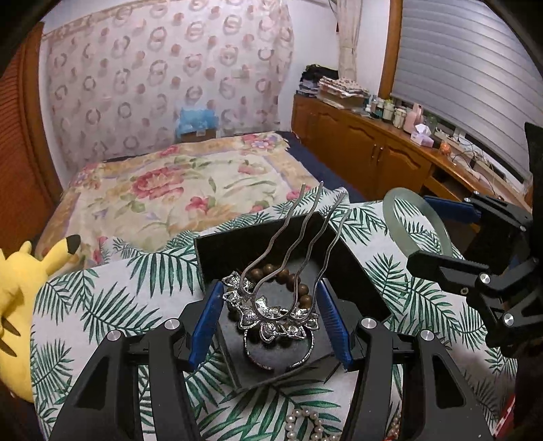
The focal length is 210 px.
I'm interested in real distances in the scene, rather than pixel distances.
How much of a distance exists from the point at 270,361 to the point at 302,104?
2.127 m

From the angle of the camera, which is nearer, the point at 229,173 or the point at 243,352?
the point at 243,352

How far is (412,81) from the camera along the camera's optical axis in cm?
106.4

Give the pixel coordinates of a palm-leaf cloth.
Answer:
(112, 305)

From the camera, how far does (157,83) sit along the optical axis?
1232 millimetres

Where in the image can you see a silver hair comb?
[277,312]

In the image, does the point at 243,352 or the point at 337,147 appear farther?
the point at 337,147

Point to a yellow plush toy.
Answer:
(17, 305)

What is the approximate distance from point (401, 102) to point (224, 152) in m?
1.567

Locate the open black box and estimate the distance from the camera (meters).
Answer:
(353,268), 0.176 meters

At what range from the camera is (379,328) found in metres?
0.070

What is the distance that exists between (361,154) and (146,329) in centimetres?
156.0

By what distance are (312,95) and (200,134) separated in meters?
1.105

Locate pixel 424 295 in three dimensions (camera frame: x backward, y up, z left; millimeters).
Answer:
(-210, -85, -201)

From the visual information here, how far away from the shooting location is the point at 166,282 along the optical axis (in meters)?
0.200

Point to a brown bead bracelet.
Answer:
[302,288]

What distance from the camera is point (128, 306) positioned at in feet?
0.564

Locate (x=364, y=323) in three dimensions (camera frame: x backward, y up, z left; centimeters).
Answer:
(-7.4, -3.8, -3.9)

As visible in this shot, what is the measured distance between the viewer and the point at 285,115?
6.401 ft

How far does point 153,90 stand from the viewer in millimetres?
1253

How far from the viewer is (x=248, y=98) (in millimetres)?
1659

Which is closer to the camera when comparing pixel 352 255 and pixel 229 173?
pixel 352 255
